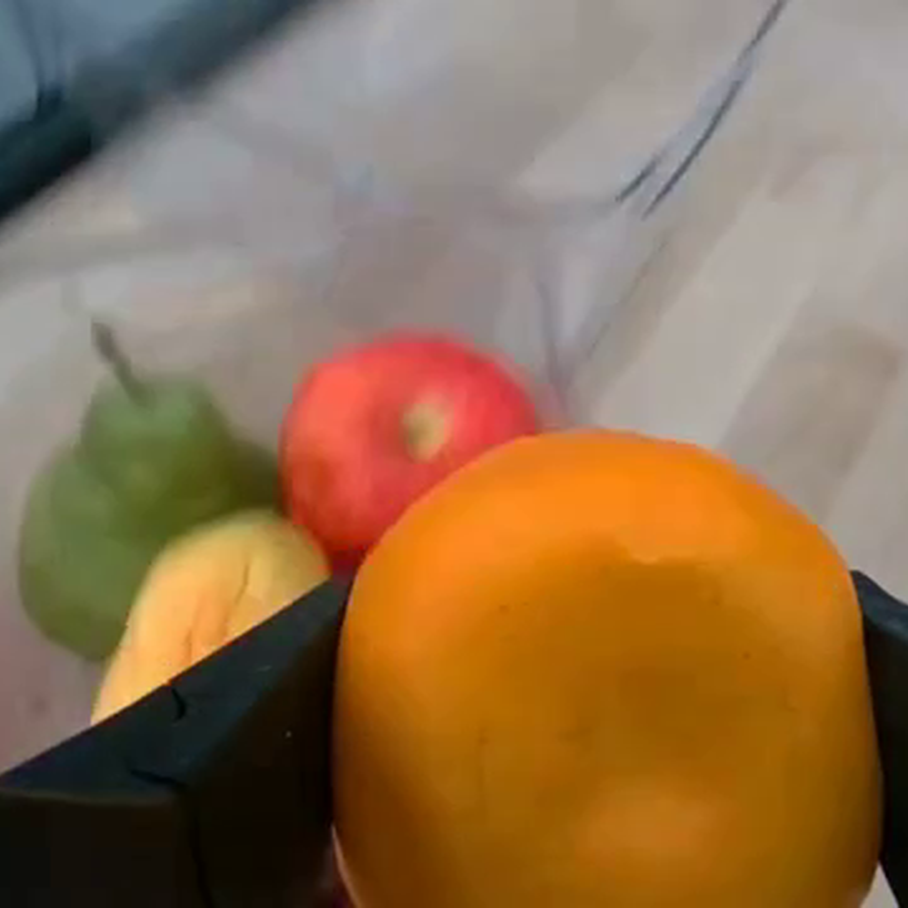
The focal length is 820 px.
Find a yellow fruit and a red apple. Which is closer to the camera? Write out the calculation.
Yellow fruit: at (233, 571), depth: about 17.5 cm
Red apple: at (407, 404), depth: about 21.1 cm
Depths: 17.5 < 21.1
Closer to the camera: yellow fruit
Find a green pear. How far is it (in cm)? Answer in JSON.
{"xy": [155, 470], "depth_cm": 19.8}
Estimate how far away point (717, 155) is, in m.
0.389
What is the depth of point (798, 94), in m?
0.414
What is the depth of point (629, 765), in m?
0.075
